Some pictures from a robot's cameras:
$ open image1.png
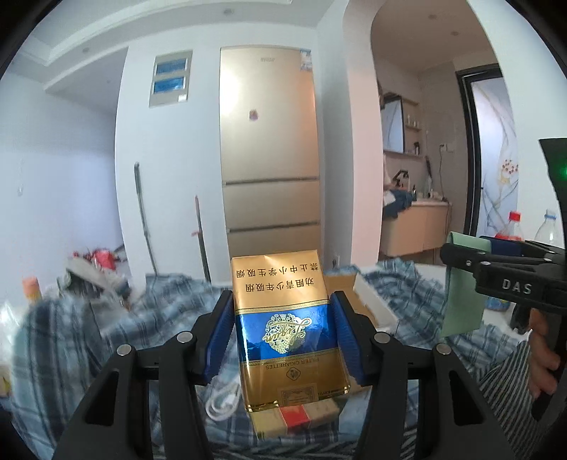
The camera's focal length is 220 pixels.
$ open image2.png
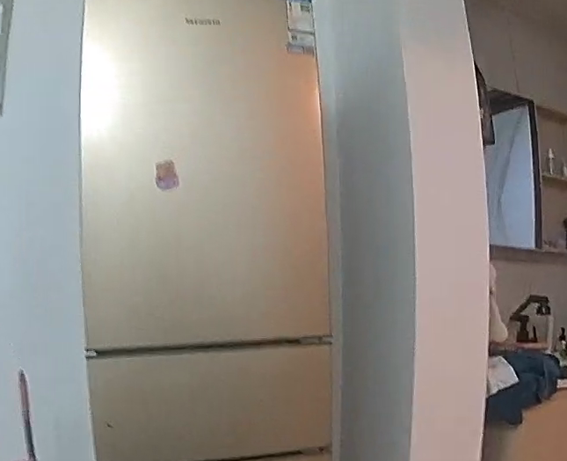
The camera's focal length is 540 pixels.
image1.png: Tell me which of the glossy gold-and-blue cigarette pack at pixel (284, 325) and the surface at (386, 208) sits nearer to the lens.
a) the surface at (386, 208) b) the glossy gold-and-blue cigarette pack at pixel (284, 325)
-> b
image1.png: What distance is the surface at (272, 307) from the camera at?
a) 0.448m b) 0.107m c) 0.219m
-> b
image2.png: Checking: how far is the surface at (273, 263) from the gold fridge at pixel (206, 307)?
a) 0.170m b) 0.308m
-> a
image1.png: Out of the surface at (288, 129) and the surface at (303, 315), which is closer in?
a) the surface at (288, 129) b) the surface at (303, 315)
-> b
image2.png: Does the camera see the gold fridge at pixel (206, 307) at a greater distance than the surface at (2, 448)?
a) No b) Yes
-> a
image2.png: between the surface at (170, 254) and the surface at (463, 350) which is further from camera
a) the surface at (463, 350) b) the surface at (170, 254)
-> a
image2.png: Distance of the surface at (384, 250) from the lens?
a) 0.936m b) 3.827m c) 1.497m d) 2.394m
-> c
